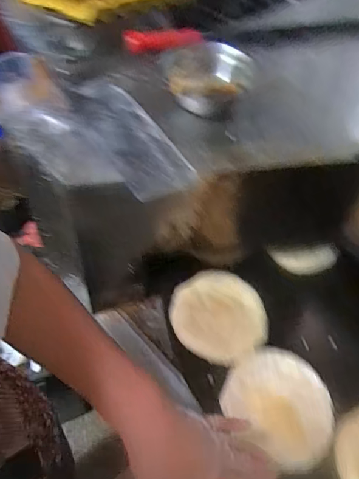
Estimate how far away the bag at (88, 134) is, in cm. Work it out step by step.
Opposite edges: (4, 119), (196, 178)
True size ≈ 24.4 cm
Size in the image = sqrt((196 - 4)^2 + (178 - 119)^2) = 201 px
Focal length ≈ 410 px
Depth = focal length * true size / size in the image = 410 * 24.4 / 201 = 49.8 cm
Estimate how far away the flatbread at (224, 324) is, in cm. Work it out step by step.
Opposite edges: (168, 317), (267, 317)
True size ≈ 14.8 cm
Size in the image = 267 - 168 = 99 px
Depth = focal length * true size / size in the image = 410 * 14.8 / 99 = 61.3 cm
